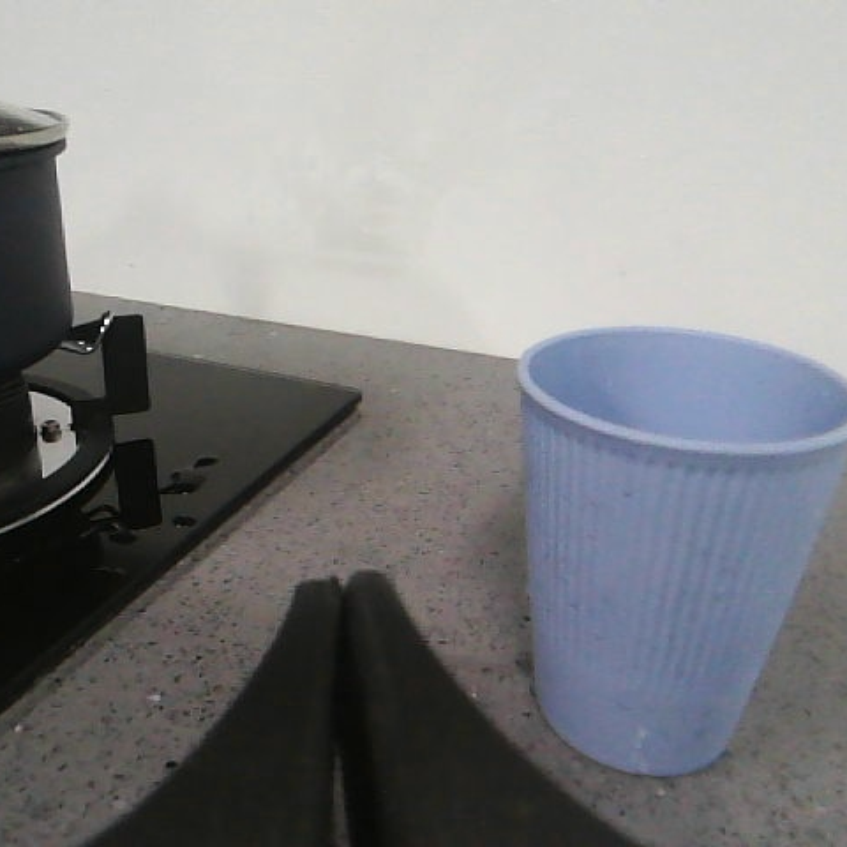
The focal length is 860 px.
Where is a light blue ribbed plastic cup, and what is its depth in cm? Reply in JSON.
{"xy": [687, 450], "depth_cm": 18.5}
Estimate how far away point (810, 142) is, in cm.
43.5
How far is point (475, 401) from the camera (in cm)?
47.3
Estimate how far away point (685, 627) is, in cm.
20.8
